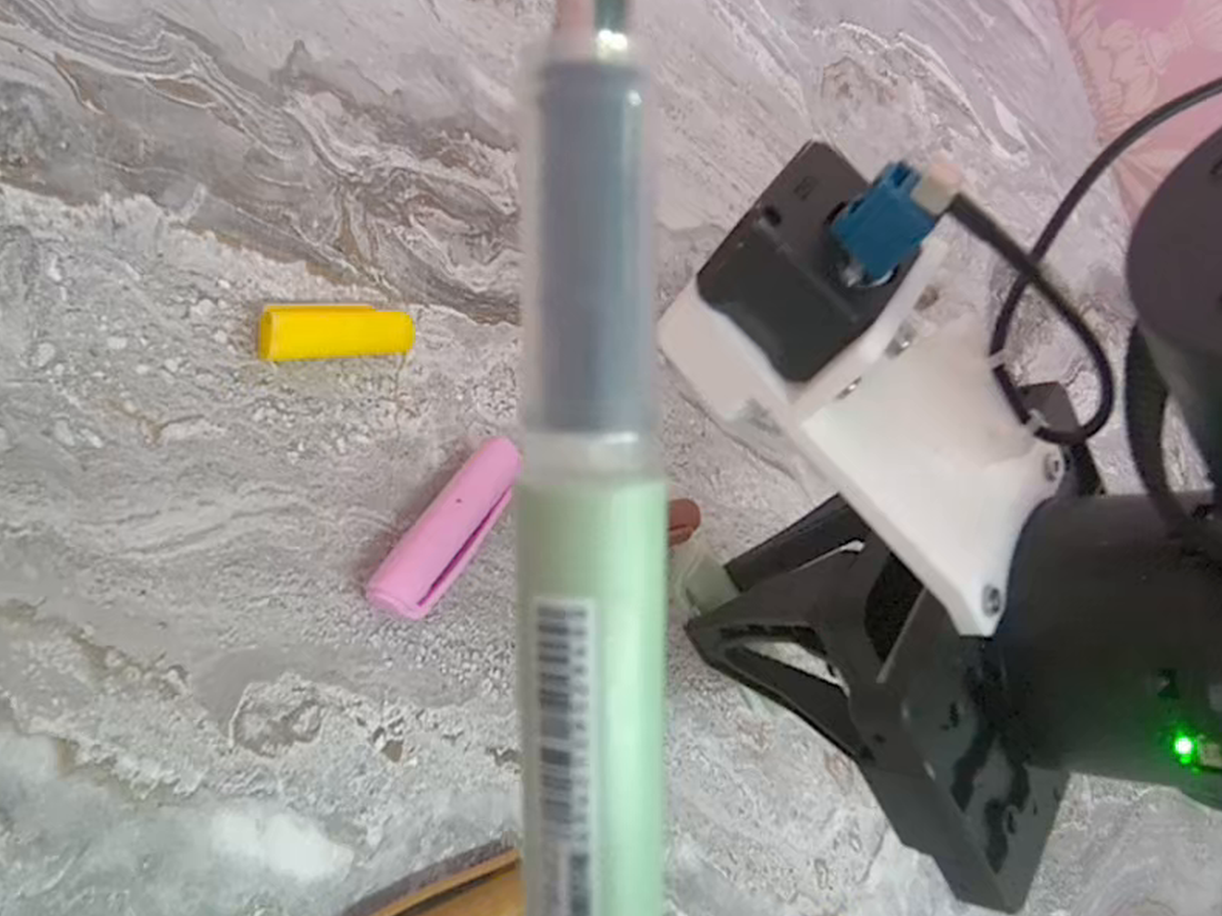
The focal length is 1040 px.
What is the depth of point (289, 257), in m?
0.273
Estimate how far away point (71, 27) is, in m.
0.251
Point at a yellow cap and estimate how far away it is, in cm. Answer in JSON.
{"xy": [298, 326], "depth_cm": 25.6}
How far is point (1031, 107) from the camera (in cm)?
63.5
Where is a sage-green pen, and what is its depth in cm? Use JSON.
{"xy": [587, 507], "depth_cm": 7.6}
